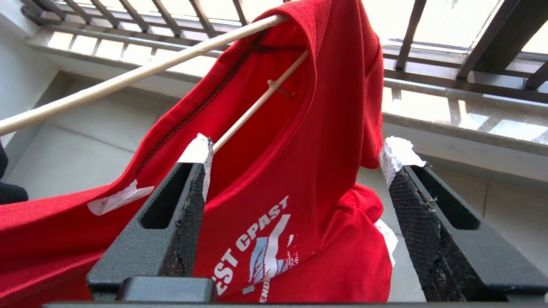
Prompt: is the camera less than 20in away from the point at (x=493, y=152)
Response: nope

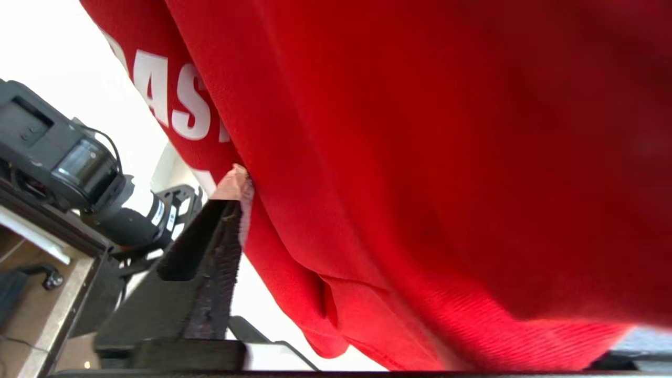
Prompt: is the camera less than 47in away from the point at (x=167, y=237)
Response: yep

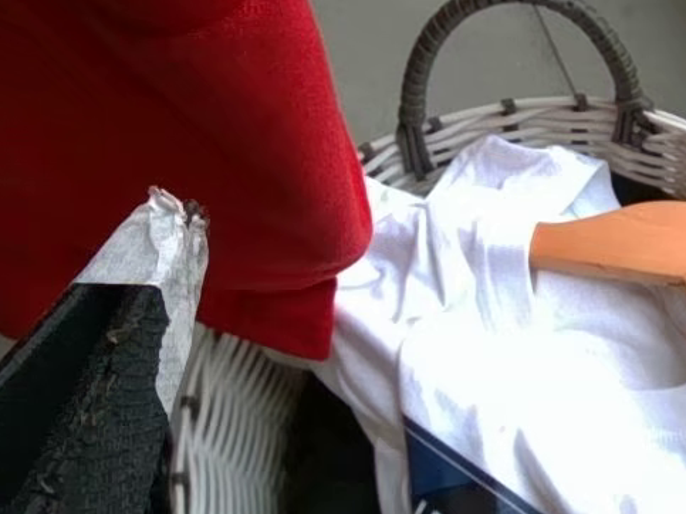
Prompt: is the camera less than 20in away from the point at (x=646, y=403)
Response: yep

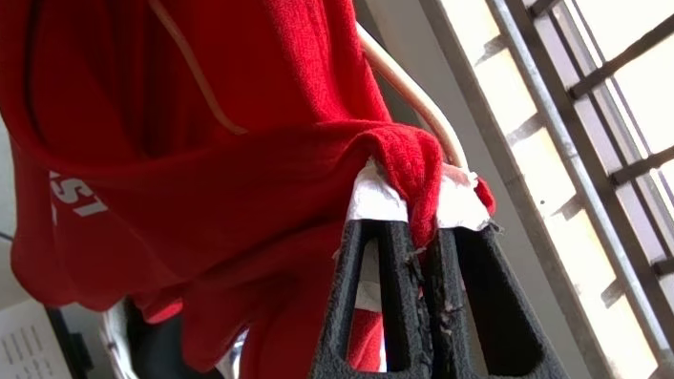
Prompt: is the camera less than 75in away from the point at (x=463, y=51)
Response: yep

